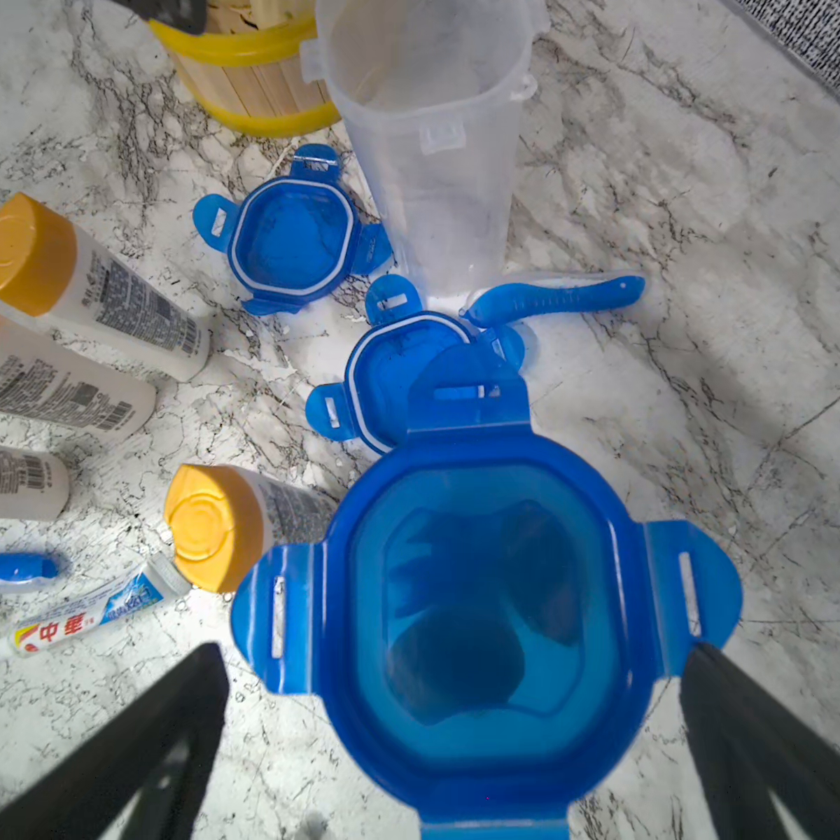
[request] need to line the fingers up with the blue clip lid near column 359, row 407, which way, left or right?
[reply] Aligning the TCP with the blue clip lid near column 359, row 407 requires a shift to the left.
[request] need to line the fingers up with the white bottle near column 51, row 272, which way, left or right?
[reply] Aligning the TCP with the white bottle near column 51, row 272 requires a shift to the left.
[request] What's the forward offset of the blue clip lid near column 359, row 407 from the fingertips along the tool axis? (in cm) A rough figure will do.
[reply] The approach depth from the fingertips to the blue clip lid near column 359, row 407 is about 18 cm.
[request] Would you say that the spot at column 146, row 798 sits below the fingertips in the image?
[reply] Yes.
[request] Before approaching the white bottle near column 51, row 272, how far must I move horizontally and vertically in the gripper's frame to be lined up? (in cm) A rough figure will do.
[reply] The sideways and vertical offset from the gripper's axis to the white bottle near column 51, row 272 is 17 cm left and 5 cm up.
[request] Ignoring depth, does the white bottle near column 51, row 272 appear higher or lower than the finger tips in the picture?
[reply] The white bottle near column 51, row 272 is higher in the picture.
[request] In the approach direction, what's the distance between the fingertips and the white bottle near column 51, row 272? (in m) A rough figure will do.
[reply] In the pointing direction, the distance still to close between the jaws and the white bottle near column 51, row 272 is 0.13 m.
